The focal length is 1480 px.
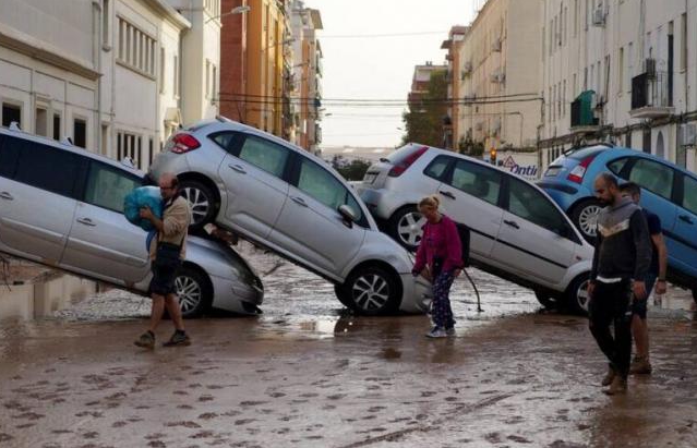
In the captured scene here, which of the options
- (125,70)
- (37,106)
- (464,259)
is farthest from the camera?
(125,70)

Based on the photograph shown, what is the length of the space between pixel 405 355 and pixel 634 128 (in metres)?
32.4

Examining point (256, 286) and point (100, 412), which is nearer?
point (100, 412)

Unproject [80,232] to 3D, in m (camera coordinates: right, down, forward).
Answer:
(-2.87, 0.09, 15.86)

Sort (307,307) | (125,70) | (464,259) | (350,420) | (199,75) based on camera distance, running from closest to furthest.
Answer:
(350,420) → (464,259) → (307,307) → (125,70) → (199,75)

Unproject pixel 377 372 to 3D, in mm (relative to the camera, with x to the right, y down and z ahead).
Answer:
(239, 1201, 11998)

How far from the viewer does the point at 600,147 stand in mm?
20136

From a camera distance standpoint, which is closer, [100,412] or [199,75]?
[100,412]

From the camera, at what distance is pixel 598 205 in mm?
20182

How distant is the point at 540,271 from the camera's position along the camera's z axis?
1836cm

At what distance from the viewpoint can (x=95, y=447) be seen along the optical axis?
838cm

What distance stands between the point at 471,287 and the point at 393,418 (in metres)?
14.2

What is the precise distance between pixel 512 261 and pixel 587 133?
34801 mm

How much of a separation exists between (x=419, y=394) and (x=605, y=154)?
9.88m

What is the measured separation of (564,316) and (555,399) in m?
7.97

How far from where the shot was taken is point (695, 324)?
17942mm

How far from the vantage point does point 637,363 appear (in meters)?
12.0

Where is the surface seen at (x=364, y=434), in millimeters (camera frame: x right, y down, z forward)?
(98, 1262, 8882)

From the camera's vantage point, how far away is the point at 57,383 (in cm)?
1100

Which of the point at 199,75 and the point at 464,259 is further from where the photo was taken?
the point at 199,75

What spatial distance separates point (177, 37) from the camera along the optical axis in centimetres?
6089

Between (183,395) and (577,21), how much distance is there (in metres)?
48.9

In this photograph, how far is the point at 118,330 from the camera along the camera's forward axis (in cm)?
1534
